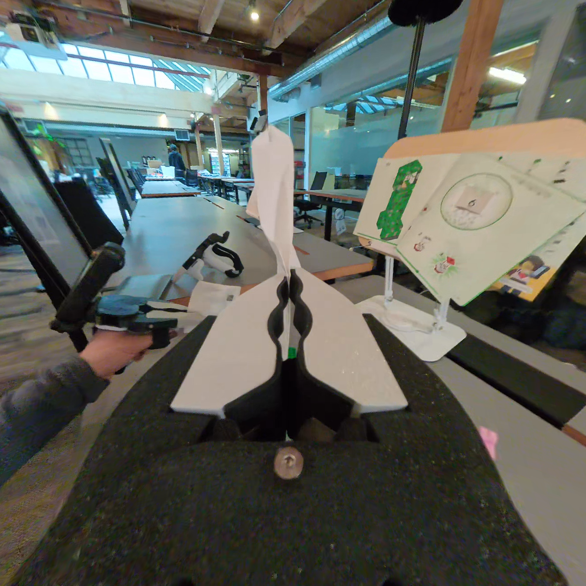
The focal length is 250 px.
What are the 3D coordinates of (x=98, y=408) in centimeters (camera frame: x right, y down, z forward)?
(-28.4, 16.9, 35.9)

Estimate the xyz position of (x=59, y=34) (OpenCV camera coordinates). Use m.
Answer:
(-3.649, -4.040, 3.835)

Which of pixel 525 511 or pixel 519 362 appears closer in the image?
pixel 525 511

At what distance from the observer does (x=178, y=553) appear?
0.128ft

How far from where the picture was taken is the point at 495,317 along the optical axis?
180.0 centimetres

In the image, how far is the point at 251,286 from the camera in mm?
621

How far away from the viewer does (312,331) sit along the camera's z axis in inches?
3.44

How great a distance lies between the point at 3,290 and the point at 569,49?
604.6 cm

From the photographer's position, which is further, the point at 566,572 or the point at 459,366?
the point at 459,366

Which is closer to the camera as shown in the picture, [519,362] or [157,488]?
[157,488]

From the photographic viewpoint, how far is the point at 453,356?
1.528ft

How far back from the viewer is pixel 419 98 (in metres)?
4.053

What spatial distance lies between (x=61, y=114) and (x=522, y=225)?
754.7 centimetres

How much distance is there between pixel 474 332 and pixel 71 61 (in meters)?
7.652

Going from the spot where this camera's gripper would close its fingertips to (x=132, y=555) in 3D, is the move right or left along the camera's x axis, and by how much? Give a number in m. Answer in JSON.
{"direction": "left", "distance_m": 0.024}

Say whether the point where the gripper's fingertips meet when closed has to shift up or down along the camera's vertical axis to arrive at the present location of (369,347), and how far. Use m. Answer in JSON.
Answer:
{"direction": "down", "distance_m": 0.027}

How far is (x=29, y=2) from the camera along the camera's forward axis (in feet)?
11.232

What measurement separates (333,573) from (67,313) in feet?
1.276

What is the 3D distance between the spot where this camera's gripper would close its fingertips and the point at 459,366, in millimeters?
464

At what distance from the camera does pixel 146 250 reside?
2.903 ft

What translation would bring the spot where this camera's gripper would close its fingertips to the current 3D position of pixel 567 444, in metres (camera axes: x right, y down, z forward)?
(0.353, 0.204, 0.171)

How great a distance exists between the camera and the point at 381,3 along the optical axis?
3.889 meters

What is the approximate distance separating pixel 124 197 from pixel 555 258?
1476mm

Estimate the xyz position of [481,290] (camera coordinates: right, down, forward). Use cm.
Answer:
(26.8, -0.3, 35.1)

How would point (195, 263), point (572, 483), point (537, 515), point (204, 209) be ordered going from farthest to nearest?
point (204, 209)
point (195, 263)
point (572, 483)
point (537, 515)

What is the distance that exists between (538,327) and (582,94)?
2.924 m

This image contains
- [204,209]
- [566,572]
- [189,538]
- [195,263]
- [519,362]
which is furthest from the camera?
[204,209]
